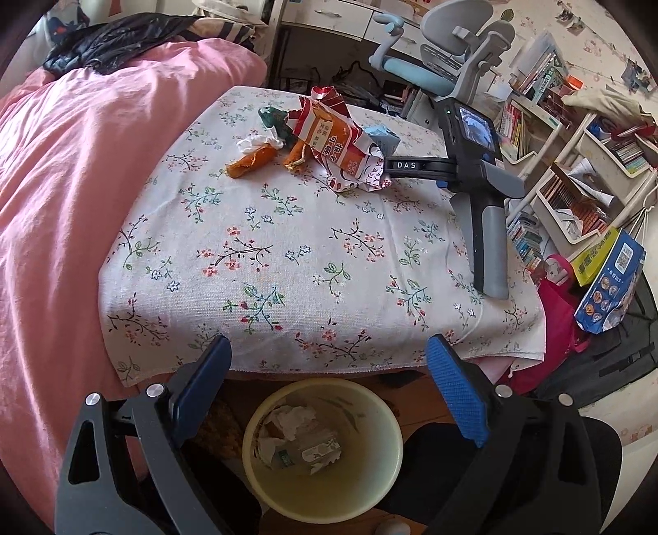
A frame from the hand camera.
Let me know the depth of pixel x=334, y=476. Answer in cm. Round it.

36

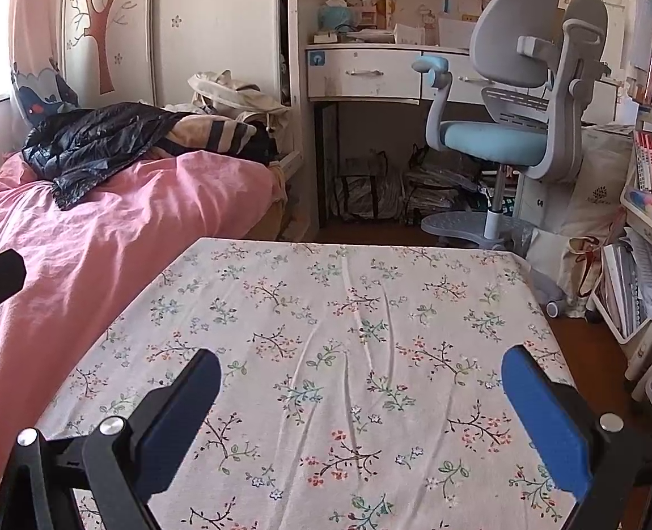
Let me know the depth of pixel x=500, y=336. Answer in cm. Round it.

33

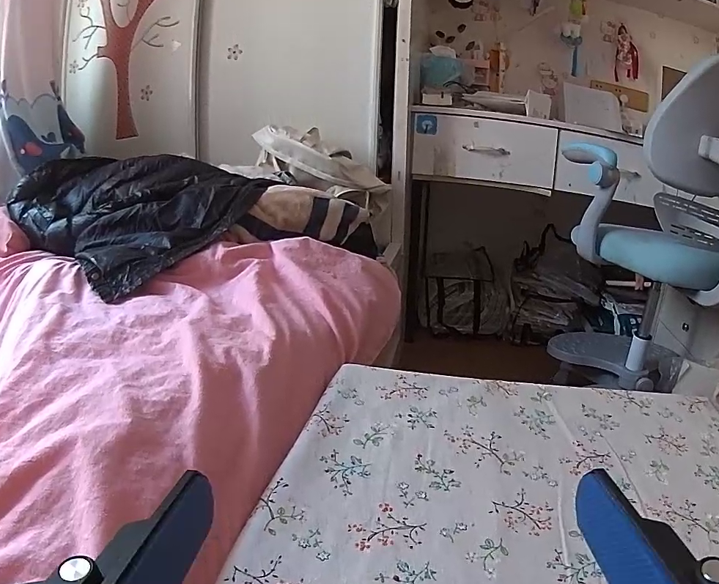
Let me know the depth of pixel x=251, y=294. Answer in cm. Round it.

61

